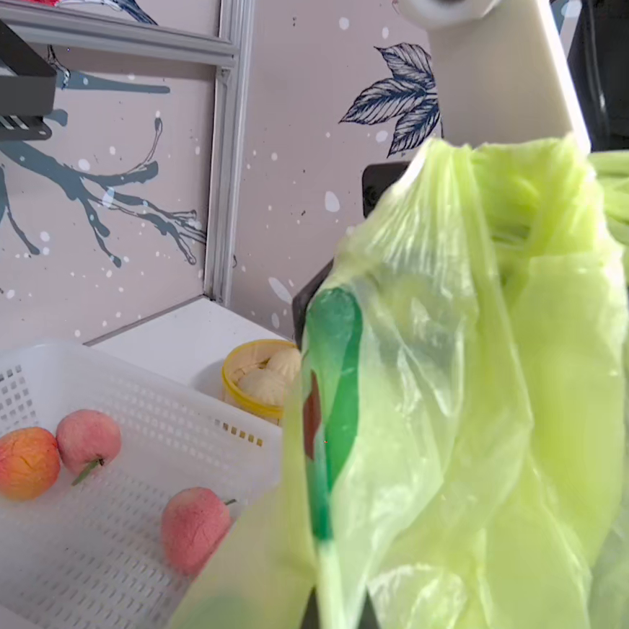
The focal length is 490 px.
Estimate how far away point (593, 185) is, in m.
0.116
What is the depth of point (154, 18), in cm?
71.0
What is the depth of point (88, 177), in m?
0.730
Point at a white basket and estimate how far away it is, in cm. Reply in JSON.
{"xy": [52, 567], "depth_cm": 44.9}
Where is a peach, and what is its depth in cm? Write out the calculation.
Pixel: (23, 456)
Edge pixels: (11, 431), (31, 498)
Span in pixels = sqrt((31 - 11)^2 + (498 - 431)^2) = 70 px
Physical span: about 6.5 cm
Depth = focal length * physical span / span in pixels = 490 * 6.5 / 70 = 45.5 cm
